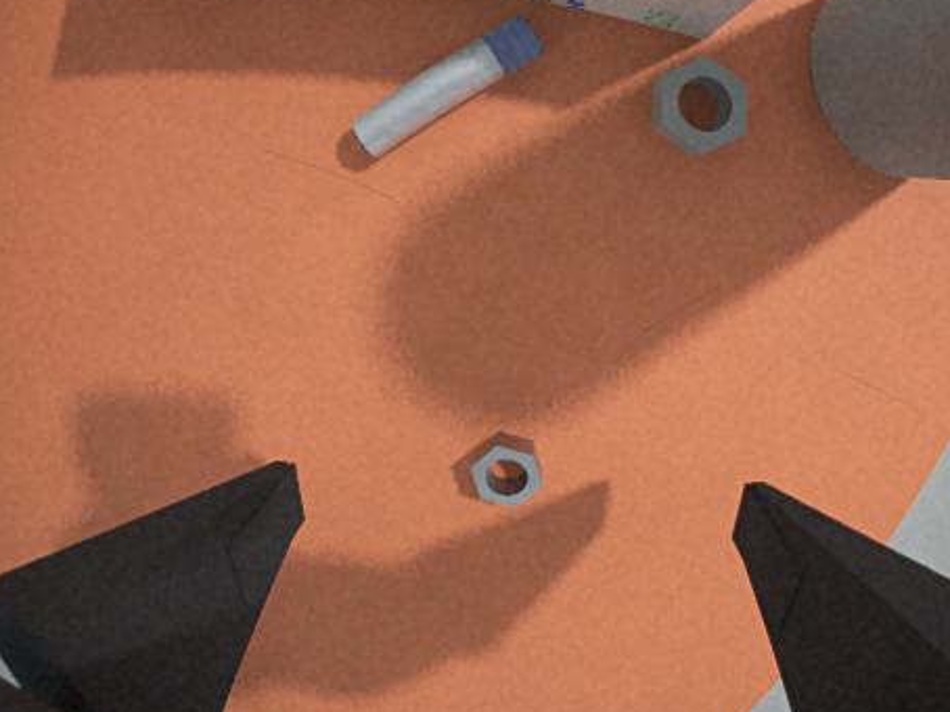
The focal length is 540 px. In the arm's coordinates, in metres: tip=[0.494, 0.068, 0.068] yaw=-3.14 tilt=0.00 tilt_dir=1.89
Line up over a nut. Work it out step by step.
Nut: pixel (501, 484)
Spot straight below the gripper: (522, 433)
Error right in the picture ≈ -0.005 m
Error up in the picture ≈ -0.014 m
Picture right, in the arm's axes = (cos(yaw), sin(yaw)) = (cos(-3.14), sin(-3.14)) = (-1.000, -0.002)
Picture up, in the arm's axes = (-sin(yaw), cos(yaw)) = (0.002, -1.000)
Move = error right × picture right + error up × picture up = -0.005 × (-1.000, -0.002) + (-0.014) × (0.002, -1.000) = (0.005, 0.014) m
Goal = tip + move = (0.494, 0.068) + (0.005, 0.014) = (0.499, 0.082) m
Length of the move = √(0.005² + 0.014²) = 0.015 m
Lined up before moving (within 0.02 m)? 0.015 < 0.02, so yes
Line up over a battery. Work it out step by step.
Battery: pixel (446, 84)
Spot straight below the gripper: (522, 433)
Error right in the picture ≈ -0.019 m
Error up in the picture ≈ 0.082 m
Picture right, in the arm's axes = (cos(yaw), sin(yaw)) = (cos(-3.14), sin(-3.14)) = (-1.000, -0.002)
Picture up, in the arm's axes = (-sin(yaw), cos(yaw)) = (0.002, -1.000)
Move = error right × picture right + error up × picture up = -0.019 × (-1.000, -0.002) + 0.082 × (0.002, -1.000) = (0.019, -0.082) m
Goal = tip + move = (0.494, 0.068) + (0.019, -0.082) = (0.513, -0.014) m
Length of the move = √(0.019² + (-0.082)²) = 0.084 m
Lined up before moving (within 0.02 m)? 0.084 ≥ 0.02, so no
